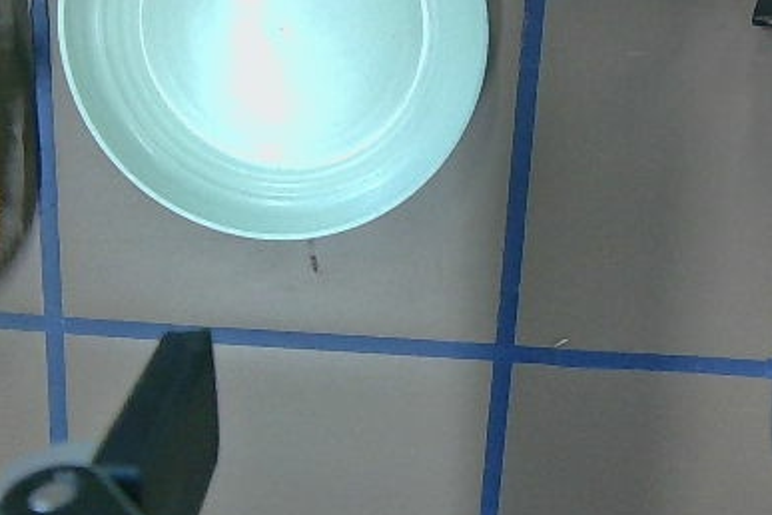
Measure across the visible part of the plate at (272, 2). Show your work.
Actual size ≈ 19.6 cm
Edge pixels: (58, 24), (485, 24)
Size in the image = 485 - 58 = 427 px
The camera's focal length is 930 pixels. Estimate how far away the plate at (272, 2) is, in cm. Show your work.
Distance = focal length * actual size / size in the image = 930 * 19.6 / 427 = 42.7 cm
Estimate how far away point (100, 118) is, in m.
0.439
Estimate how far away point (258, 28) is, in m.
0.444
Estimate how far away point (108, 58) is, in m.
0.441
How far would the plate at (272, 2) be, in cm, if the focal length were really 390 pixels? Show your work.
Distance = focal length * actual size / size in the image = 390 * 19.6 / 427 = 17.9 cm
